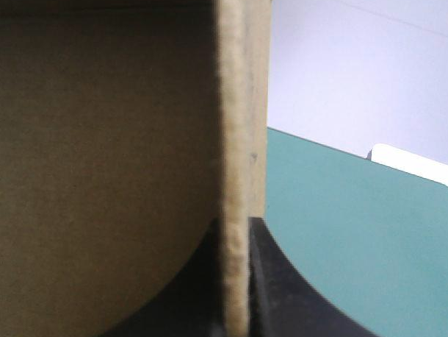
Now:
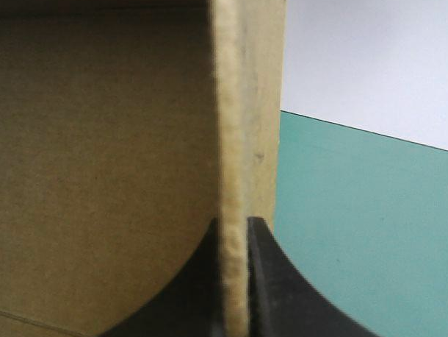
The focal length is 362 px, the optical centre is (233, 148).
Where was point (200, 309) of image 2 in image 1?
on the gripper
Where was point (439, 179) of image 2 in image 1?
[314, 169]
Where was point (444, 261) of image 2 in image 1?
[314, 241]
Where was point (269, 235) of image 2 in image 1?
on the gripper
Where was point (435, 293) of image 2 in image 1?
[306, 270]
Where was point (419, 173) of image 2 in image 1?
[298, 163]
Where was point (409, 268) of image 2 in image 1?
[285, 249]
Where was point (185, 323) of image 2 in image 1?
on the gripper
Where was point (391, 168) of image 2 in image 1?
[275, 158]
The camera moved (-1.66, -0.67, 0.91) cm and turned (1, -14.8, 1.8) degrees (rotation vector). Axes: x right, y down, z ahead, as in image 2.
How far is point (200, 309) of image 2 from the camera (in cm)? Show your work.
Same point in image 1: it moves with the camera, so can't triangulate
Depth by eye ≈ 6.9 cm
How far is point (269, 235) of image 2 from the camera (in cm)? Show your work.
Same point in image 1: it moves with the camera, so can't triangulate
Depth by eye ≈ 10.4 cm
